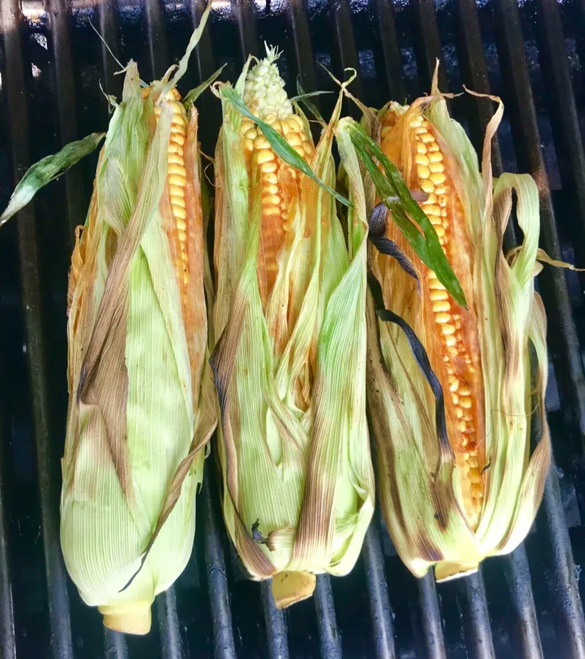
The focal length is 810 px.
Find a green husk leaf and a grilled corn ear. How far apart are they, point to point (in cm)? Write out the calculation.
Green husk leaf: at (402, 208), depth ≈ 36.0 cm
Grilled corn ear: at (462, 355), depth ≈ 37.4 cm
Offset across the image ≈ 7.2 cm
Depth offset = 37.4 − 36.0 = 1.4 cm
Straight-line distance = √(offset across the image² + depth offset²) = √(7.2² + 1.4²) = 7.3 cm
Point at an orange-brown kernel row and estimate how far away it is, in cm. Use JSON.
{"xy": [444, 306], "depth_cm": 37.4}
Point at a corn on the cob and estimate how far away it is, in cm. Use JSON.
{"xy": [287, 351], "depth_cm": 35.7}
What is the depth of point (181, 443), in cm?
35.0
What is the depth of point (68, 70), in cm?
43.1
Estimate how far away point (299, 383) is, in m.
0.363
